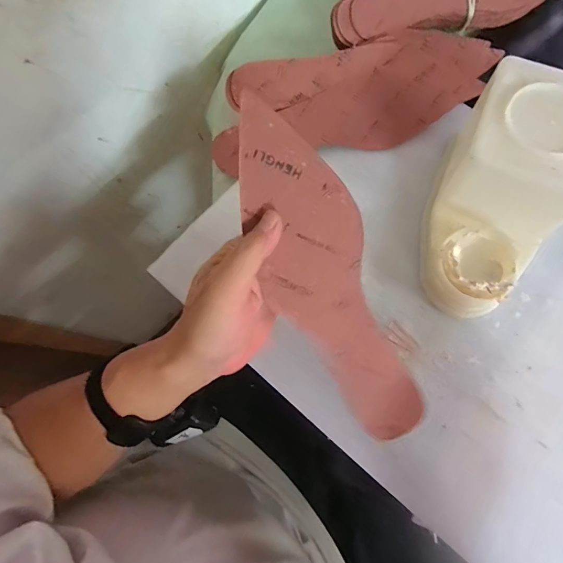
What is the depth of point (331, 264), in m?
0.265
